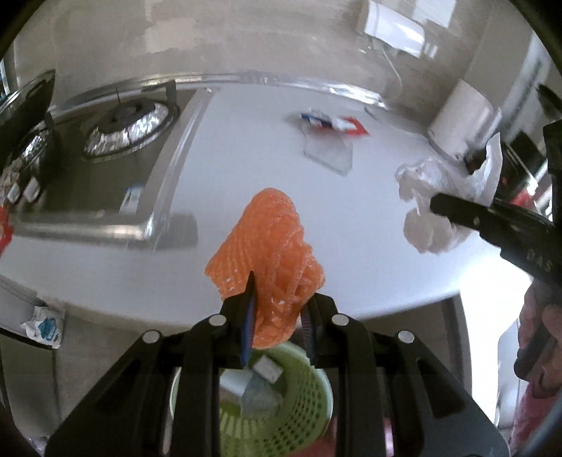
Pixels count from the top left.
Point column 363, row 405 — depth (millimetres)?
Answer:
38
What's the distance from my viewpoint to point column 320, row 303 (millimetres)?
Answer:
85
Can the camera see the white counter right now? Write 1 for yes and 0 for no.
Answer:
1
Where in the image do you see a white bag, and how far from the camera (in millimetres)?
Answer:
column 425, row 204, 134 millimetres
What's the camera depth reading for the gas stove located at column 119, row 129 (millimetres)?
Answer:
269
